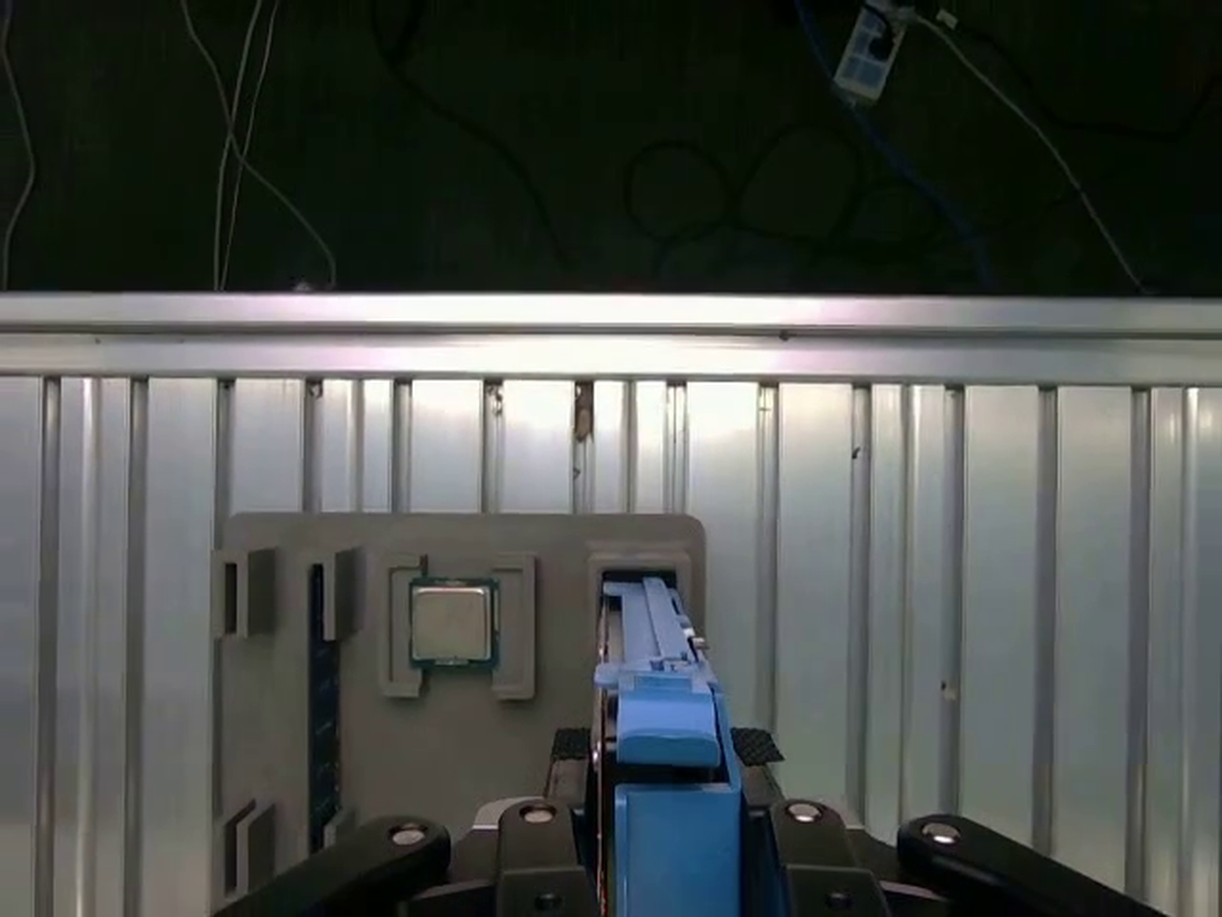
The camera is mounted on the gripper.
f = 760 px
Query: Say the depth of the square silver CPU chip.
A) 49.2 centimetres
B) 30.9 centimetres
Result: B)
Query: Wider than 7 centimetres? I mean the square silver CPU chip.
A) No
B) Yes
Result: A)
